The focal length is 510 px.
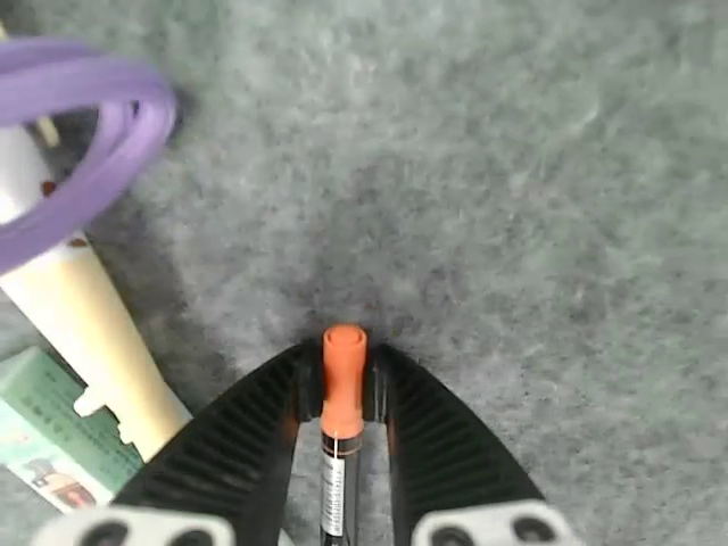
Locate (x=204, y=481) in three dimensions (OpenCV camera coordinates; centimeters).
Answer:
(-2.9, 3.5, 8.6)

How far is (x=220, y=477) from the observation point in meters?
0.088

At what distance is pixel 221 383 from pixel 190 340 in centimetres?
1.7

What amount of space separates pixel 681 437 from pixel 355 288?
0.107m

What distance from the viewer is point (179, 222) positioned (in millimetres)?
117

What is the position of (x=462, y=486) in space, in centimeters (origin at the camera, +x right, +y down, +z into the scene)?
(1.5, 3.6, 8.7)

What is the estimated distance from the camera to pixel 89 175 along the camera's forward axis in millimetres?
104

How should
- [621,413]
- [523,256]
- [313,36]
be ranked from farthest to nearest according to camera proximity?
[621,413]
[523,256]
[313,36]

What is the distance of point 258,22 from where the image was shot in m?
0.096

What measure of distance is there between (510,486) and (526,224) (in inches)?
2.23

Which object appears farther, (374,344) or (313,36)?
(374,344)

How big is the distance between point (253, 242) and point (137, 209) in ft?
0.086

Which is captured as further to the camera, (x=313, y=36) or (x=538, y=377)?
(x=538, y=377)

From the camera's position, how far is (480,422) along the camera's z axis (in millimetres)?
101

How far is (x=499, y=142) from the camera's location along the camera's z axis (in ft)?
0.351

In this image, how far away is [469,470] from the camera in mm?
90

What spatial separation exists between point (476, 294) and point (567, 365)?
34mm

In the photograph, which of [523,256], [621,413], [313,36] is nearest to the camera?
[313,36]

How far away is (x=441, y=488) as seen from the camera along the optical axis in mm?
86

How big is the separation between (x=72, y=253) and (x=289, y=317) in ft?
0.163

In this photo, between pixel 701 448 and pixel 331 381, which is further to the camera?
pixel 701 448

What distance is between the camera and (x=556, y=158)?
10.9 centimetres

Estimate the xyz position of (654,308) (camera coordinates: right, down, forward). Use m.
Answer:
(0.069, 0.009, 0.128)
